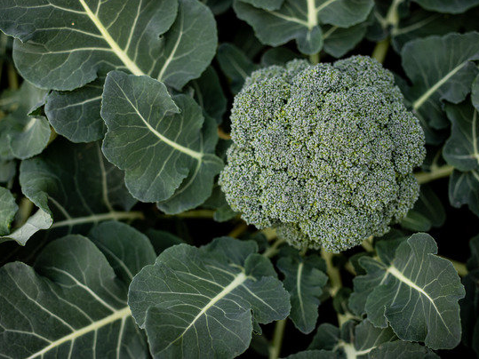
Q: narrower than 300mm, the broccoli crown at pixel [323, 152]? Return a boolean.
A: true
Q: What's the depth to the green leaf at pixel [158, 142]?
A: 490mm
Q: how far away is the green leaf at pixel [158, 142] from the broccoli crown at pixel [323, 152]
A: 129mm
